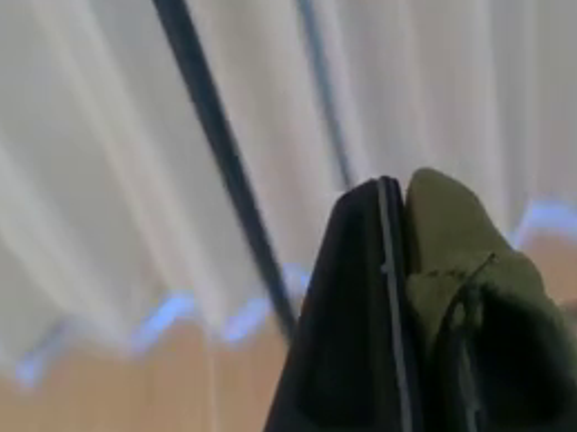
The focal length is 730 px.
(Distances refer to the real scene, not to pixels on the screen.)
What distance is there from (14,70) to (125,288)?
403 mm

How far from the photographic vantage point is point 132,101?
85.6 cm

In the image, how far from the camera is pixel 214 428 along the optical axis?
107.0cm

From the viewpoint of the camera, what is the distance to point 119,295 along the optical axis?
114.4 cm

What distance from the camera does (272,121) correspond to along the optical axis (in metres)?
0.94

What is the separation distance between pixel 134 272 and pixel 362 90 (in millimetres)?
468

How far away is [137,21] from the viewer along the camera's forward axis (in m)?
0.81

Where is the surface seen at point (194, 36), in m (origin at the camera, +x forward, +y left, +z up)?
(0.523, 0.065, 0.128)

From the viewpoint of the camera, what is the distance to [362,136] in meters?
0.95

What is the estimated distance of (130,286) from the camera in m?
1.14

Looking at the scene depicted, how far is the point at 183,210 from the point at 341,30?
0.33 meters

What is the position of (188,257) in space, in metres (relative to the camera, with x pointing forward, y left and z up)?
(1.066, 0.143, -0.059)

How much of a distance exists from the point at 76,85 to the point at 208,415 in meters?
0.51

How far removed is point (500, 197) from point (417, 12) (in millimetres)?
338

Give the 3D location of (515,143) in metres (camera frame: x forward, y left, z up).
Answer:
(1.025, -0.330, 0.106)

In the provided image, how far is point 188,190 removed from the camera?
3.228 ft

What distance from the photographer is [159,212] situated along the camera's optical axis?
102.0cm

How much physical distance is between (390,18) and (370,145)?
0.581ft
